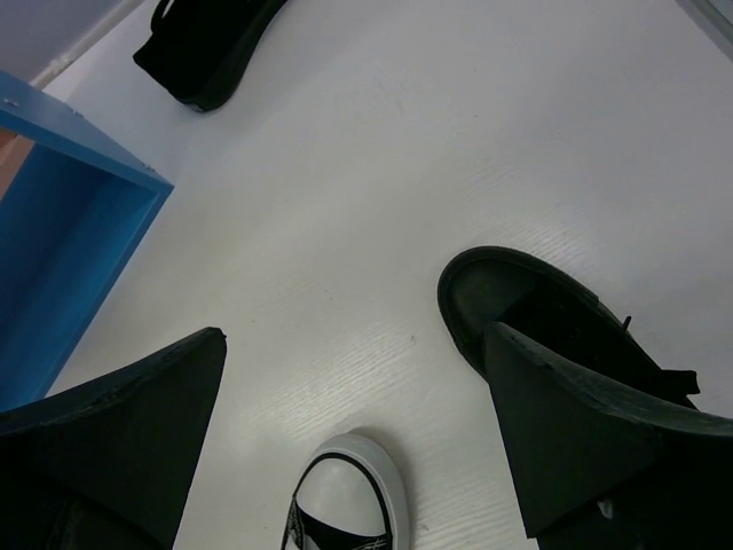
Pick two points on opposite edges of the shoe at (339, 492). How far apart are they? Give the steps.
Physical size: about 7.7 cm
Endpoints: (294, 492), (404, 492)
Apparent size = 404 - 294 = 110 px
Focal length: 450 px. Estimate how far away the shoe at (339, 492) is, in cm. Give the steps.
Depth = focal length * physical size / apparent size = 450 * 7.7 / 110 = 31.5 cm
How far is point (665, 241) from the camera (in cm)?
29.9
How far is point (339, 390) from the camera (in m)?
0.354
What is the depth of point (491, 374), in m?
0.142
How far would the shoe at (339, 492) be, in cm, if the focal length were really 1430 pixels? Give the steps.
Depth = focal length * physical size / apparent size = 1430 * 7.7 / 110 = 100.1 cm
